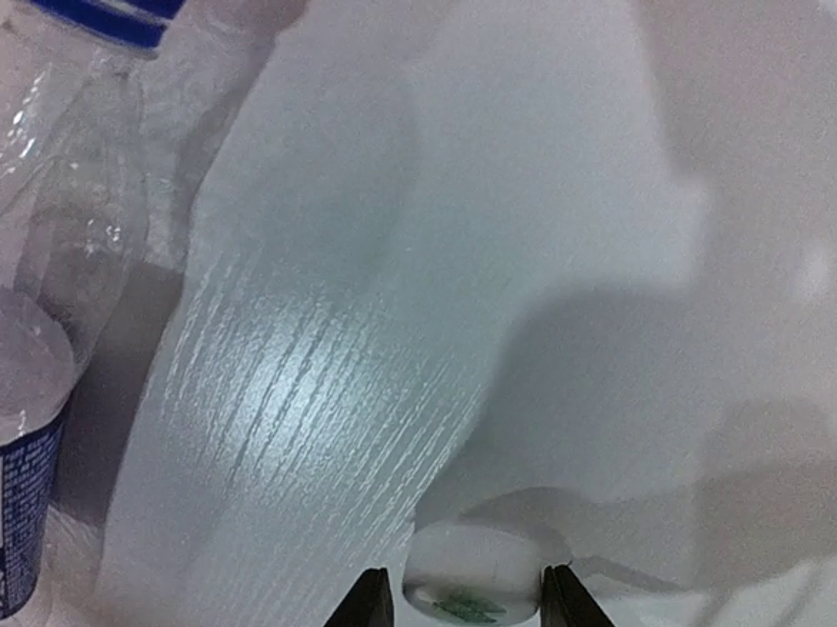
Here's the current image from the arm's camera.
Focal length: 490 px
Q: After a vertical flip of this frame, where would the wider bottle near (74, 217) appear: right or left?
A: left
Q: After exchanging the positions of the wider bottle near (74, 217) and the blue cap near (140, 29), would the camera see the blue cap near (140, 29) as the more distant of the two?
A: yes
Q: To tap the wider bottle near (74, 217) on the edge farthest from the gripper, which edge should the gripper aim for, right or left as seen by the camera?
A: left
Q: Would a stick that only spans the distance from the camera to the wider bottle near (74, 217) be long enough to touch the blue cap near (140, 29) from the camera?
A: yes
